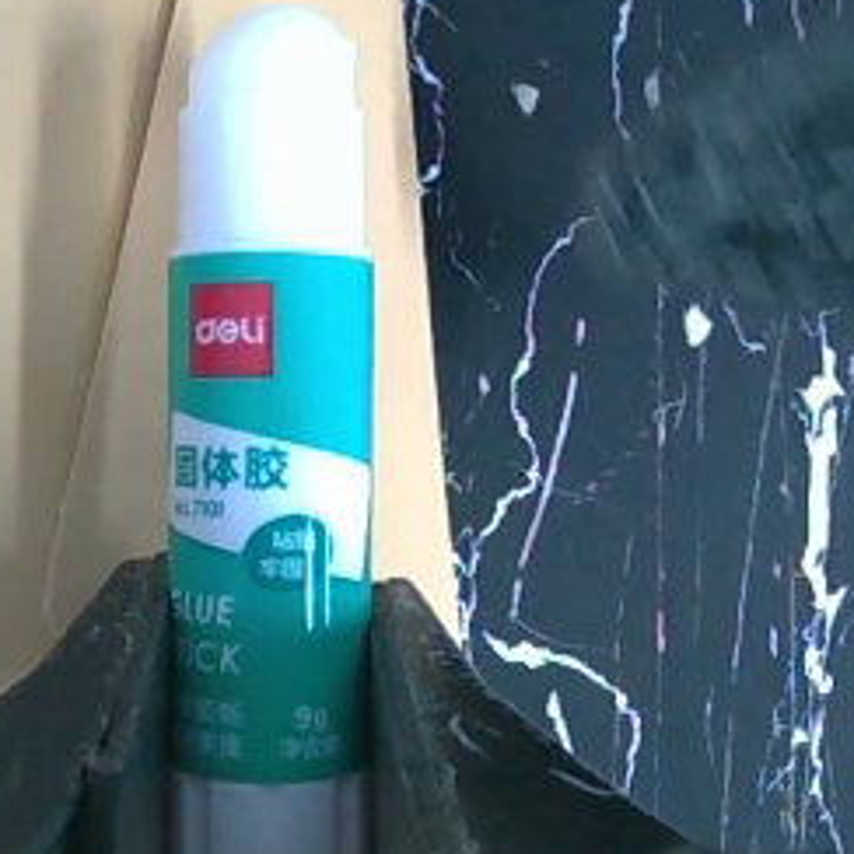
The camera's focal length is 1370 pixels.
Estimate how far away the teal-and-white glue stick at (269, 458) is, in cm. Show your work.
Real size: about 1.8 cm
Opposite edges: (169, 458), (369, 458)
Apparent size = 369 - 169 = 200 px
Distance = focal length * real size / apparent size = 1370 * 1.8 / 200 = 12.3 cm
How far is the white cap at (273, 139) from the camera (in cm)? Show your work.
Real size: about 2.3 cm
Opposite edges: (271, 245), (276, 7)
Apparent size = sqrt((276 - 271)^2 + (245 - 7)^2) = 238 px
Distance = focal length * real size / apparent size = 1370 * 2.3 / 238 = 13.2 cm
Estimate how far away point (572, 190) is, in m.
0.19
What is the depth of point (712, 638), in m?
0.22
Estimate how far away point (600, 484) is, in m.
0.20
